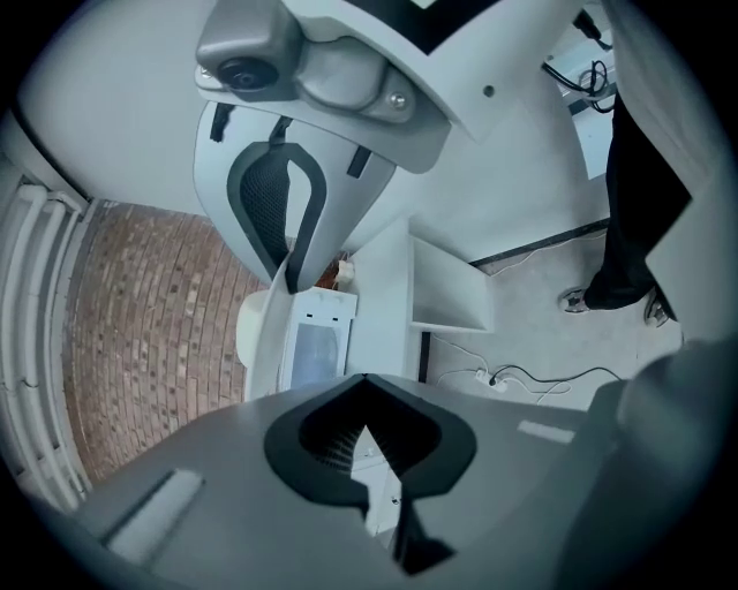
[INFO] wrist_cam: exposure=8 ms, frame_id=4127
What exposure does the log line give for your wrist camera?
The log line gives an exposure of 8 ms.

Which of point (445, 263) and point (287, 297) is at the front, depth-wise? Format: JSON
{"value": "point (287, 297)"}

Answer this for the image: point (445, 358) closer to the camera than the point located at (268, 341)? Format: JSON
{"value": false}

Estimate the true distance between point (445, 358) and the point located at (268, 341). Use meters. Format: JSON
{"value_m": 1.155}

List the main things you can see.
Gripper parts, white box-like furniture, cables, white pipes, a person's legs

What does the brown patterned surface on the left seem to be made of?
Brick, or something printed to look like it

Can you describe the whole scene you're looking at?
I'm looking through a wide, round lens at a room with pale walls, with grey and black gripper parts filling much of the view. Between them are some white box-like furniture and a patch of brown surface with a brick pattern. Someone in dark trousers stands on the right, and there are cables on the pale floor.

